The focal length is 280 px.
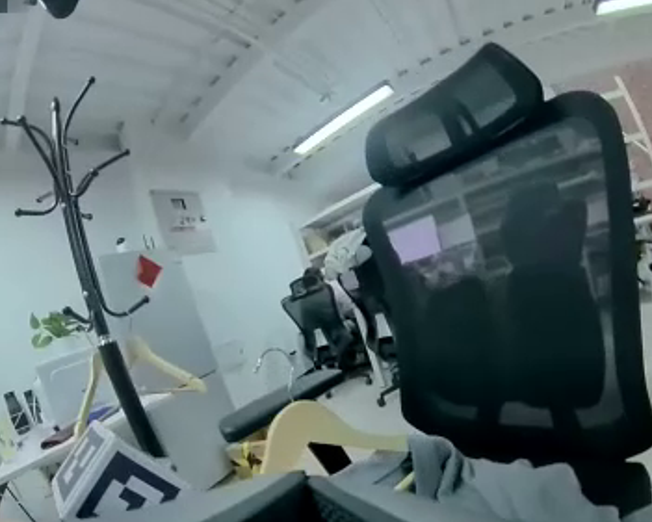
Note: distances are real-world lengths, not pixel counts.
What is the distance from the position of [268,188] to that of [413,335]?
3319 millimetres

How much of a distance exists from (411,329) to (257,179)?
10.693 feet

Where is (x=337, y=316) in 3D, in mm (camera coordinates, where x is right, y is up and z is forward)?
(99, -468, 2361)

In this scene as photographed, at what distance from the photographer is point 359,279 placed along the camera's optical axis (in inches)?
70.85

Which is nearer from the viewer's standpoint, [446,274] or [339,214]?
[446,274]

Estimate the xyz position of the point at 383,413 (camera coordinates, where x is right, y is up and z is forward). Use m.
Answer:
(0.418, -1.024, 1.719)

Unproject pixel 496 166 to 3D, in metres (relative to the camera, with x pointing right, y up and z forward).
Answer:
(0.286, 0.171, 0.453)

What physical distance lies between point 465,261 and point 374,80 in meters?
3.105

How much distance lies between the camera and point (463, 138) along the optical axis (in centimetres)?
48.9

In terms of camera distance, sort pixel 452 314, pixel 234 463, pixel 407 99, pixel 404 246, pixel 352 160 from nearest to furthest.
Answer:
pixel 452 314 → pixel 404 246 → pixel 234 463 → pixel 407 99 → pixel 352 160

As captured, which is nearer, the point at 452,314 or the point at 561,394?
the point at 561,394

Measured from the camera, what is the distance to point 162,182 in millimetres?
2156

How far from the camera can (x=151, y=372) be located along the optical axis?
3.989 ft

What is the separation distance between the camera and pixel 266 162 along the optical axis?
3.780 meters

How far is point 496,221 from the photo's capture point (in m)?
0.449

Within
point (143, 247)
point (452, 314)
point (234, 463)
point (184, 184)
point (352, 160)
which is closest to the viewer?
point (452, 314)

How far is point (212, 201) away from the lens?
8.340ft

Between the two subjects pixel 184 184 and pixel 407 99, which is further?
pixel 407 99

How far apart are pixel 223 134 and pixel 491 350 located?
320.3 cm

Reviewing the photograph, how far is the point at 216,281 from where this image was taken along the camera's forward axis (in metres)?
2.263

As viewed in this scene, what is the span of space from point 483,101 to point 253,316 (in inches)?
93.11

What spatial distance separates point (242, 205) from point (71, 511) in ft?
10.122

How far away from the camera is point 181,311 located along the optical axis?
1512 millimetres
